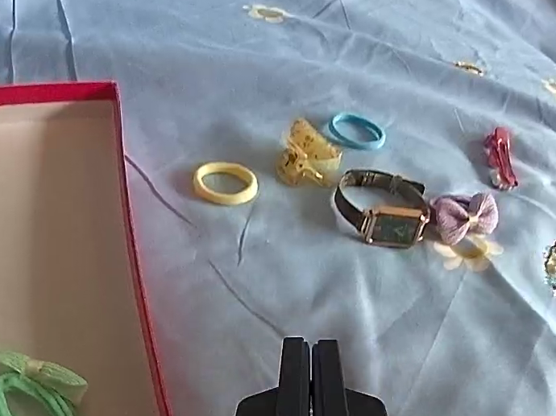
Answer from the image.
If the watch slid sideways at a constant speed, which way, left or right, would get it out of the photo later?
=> left
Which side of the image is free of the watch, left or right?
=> left
